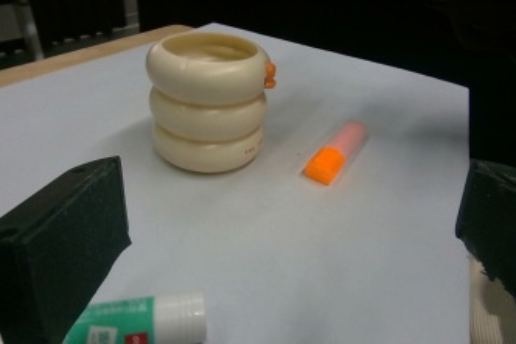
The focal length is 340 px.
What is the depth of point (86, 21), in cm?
232.5
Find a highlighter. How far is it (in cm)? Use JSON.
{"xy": [327, 162], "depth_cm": 30.5}
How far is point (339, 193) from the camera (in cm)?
29.5
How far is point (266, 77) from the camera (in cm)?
26.8
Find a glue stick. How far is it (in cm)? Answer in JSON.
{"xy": [162, 319], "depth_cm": 16.4}
